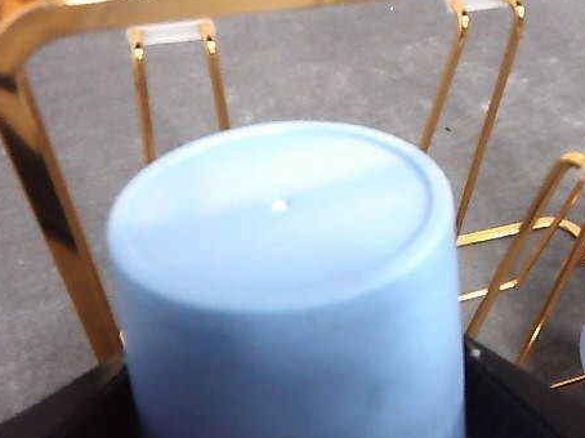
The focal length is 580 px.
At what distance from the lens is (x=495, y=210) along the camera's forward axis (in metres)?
0.316

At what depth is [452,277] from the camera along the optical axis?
9.4 centimetres

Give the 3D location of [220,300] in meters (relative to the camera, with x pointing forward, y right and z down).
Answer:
(0.081, -0.010, 0.011)

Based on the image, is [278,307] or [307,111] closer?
[278,307]

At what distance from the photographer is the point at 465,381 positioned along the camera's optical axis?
0.385 ft

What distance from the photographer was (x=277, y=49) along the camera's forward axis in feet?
1.396

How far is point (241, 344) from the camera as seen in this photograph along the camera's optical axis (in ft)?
0.262

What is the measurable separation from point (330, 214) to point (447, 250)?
0.76 inches

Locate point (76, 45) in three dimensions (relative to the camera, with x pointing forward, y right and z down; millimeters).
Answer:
(418, -150, -121)

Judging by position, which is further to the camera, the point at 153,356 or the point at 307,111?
the point at 307,111

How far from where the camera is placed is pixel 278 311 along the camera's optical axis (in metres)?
0.079

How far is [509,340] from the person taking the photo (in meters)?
0.257

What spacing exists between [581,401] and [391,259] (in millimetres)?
199

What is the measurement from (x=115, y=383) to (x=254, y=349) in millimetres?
41

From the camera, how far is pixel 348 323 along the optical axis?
0.264 ft

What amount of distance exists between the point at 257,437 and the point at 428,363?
2.8cm

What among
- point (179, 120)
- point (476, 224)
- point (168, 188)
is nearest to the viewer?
point (168, 188)

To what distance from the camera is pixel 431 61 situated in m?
0.421

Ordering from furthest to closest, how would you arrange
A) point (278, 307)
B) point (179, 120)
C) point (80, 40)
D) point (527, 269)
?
1. point (80, 40)
2. point (179, 120)
3. point (527, 269)
4. point (278, 307)

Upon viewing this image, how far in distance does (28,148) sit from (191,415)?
51mm

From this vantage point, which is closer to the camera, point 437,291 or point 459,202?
point 437,291

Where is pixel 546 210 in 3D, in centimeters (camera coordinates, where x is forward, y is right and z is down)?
(31.4, 13.7, -0.4)
